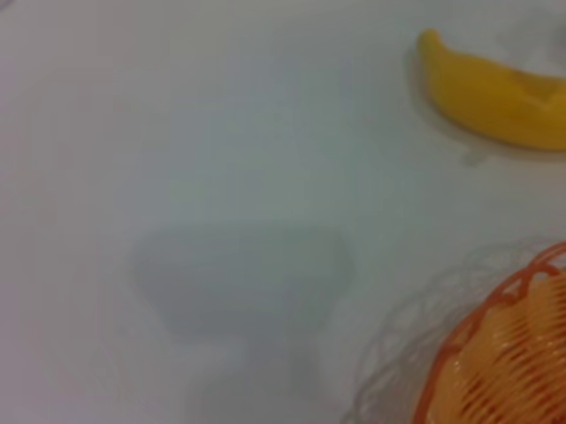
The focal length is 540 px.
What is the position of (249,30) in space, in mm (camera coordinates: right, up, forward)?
(-19, 127, 373)

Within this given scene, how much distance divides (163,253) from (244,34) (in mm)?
175

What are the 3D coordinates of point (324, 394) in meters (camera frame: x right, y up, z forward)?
(0.021, -0.080, 0.240)

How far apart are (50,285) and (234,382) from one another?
10.2 centimetres

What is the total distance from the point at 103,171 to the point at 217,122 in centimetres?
7.2

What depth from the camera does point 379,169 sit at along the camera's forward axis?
0.309m

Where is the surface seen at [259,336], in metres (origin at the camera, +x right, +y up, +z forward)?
(-0.008, -0.057, 0.253)

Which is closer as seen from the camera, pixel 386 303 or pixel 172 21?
pixel 386 303

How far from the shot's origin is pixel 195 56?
1.173ft

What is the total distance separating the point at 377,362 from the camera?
0.248 metres

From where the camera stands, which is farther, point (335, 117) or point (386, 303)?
point (335, 117)

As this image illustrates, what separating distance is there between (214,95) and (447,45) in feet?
0.533

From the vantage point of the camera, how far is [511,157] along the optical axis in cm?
31.6

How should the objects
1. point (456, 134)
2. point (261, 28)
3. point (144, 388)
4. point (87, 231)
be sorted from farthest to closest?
point (261, 28) → point (456, 134) → point (87, 231) → point (144, 388)

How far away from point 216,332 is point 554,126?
8.31 inches

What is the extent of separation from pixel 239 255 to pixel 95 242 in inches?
2.91

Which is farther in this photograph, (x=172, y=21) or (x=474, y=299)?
(x=172, y=21)

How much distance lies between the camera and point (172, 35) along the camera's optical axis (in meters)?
0.367

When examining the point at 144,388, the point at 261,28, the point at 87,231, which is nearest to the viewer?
the point at 144,388

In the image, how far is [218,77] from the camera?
0.347m

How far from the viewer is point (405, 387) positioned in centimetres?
24.2

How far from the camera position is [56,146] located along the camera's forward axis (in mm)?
313

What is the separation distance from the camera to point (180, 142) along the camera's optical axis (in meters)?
0.317
